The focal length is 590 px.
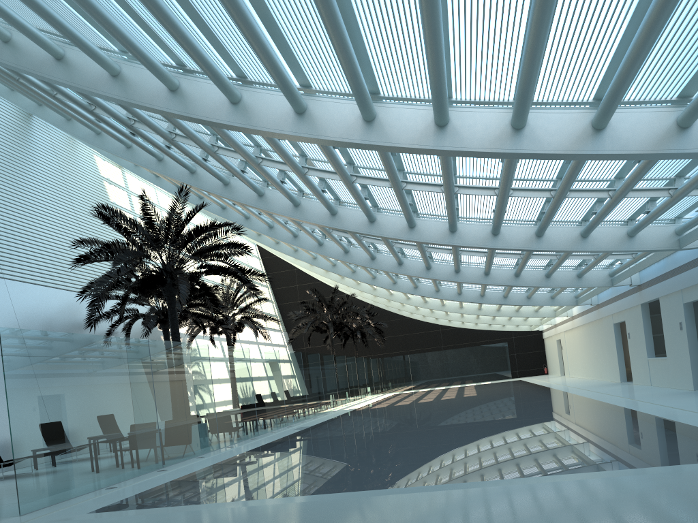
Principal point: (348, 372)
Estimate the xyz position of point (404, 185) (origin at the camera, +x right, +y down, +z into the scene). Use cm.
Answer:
(102, -344, 1095)

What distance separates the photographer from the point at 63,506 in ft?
28.2

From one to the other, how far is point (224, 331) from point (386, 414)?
33.1 ft

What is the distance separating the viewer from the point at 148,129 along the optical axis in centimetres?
1197

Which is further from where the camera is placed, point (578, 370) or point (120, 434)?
point (578, 370)

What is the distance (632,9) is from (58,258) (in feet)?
94.6

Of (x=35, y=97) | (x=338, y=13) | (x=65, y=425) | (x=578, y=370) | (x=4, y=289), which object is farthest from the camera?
(x=578, y=370)

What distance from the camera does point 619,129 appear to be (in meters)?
7.22

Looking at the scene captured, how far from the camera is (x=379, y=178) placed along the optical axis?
433 inches

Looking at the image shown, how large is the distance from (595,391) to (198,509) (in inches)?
615

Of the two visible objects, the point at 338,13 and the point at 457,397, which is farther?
the point at 457,397

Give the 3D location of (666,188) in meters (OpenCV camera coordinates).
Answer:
(5.36, -3.11, 10.04)

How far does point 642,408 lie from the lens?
1276 cm

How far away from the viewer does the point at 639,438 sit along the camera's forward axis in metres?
8.79

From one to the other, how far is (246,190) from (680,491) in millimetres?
12192

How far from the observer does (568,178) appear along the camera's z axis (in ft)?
30.3

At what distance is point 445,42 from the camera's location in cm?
636

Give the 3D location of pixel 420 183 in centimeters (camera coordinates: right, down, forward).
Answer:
(132, -346, 1089)

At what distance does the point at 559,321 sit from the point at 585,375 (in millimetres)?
6283

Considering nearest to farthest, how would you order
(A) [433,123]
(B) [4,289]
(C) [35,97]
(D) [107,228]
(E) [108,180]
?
(A) [433,123] < (C) [35,97] < (B) [4,289] < (D) [107,228] < (E) [108,180]

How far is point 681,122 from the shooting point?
6993 mm

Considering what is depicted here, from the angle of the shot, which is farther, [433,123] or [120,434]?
[120,434]

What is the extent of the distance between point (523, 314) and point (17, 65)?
2623cm
